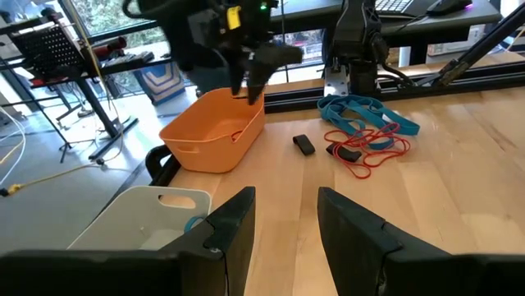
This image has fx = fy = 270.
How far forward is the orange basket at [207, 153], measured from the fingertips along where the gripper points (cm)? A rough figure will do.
31 centimeters
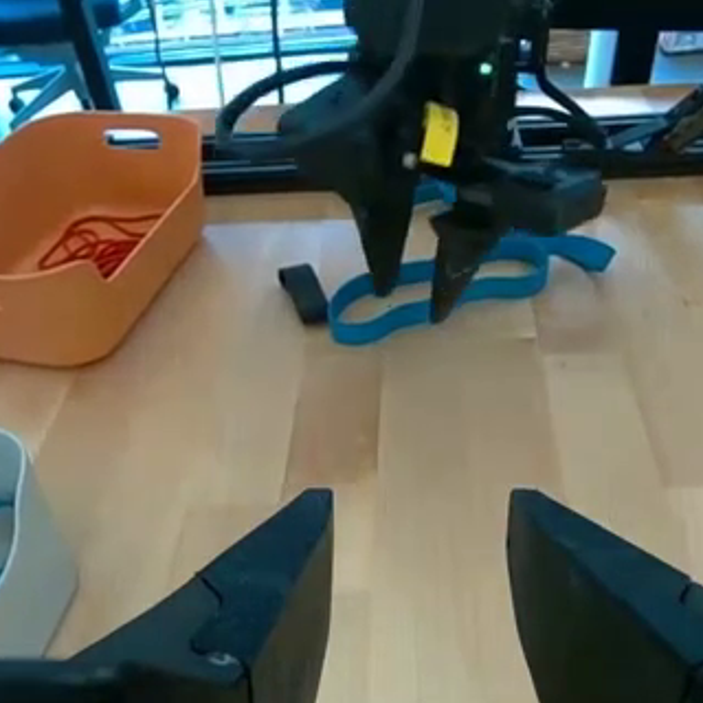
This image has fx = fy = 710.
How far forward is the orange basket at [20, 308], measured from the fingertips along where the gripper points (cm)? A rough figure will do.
29 centimeters
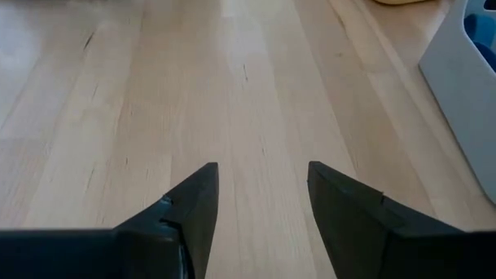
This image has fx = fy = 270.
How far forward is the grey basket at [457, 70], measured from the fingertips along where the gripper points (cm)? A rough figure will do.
13 centimeters
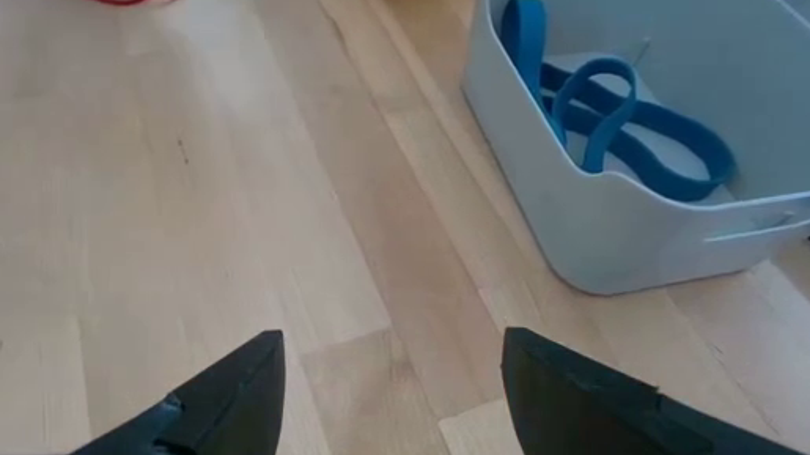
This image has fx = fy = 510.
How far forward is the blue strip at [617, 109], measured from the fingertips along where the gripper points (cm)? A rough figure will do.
23 centimeters
